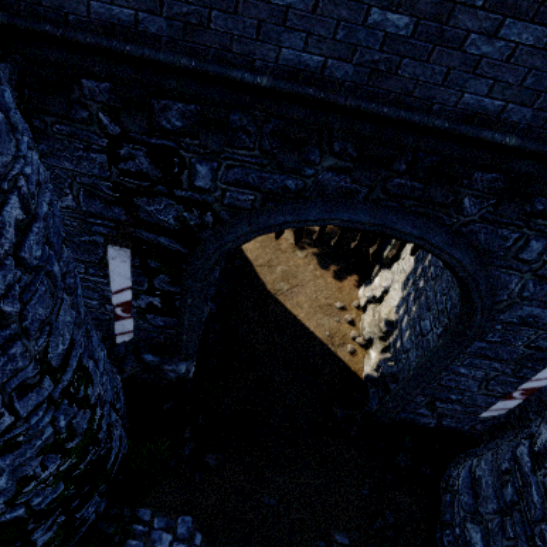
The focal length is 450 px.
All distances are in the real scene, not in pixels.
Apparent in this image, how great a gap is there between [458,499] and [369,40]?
396 inches

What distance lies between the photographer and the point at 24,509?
21.5ft

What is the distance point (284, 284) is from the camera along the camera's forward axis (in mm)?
14092

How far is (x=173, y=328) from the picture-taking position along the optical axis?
961cm

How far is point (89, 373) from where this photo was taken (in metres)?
6.81

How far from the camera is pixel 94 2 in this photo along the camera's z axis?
4020 mm

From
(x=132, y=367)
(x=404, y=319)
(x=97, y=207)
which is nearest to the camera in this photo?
(x=97, y=207)

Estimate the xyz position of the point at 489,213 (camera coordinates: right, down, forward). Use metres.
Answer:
(2.97, -0.86, 6.20)

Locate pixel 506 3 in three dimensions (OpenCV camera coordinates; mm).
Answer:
(2016, -2342, 3669)

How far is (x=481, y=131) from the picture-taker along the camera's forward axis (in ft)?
15.1

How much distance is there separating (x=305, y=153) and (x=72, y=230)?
4212mm

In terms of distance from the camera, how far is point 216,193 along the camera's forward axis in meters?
6.47

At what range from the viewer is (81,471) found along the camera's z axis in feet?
24.5

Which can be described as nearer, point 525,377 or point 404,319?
point 525,377

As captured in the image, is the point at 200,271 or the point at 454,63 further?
the point at 200,271

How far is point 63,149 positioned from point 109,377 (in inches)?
172

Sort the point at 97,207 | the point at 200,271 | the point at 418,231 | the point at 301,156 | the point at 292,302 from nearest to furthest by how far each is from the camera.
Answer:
the point at 301,156 < the point at 418,231 < the point at 97,207 < the point at 200,271 < the point at 292,302

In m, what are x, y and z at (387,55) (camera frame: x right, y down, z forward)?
(1.10, -2.11, 4.14)

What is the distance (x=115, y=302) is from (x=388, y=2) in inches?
226

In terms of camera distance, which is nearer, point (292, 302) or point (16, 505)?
point (16, 505)

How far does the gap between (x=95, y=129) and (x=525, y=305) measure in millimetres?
7230

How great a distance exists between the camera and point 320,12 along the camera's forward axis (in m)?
3.88

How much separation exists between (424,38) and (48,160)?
5212 millimetres
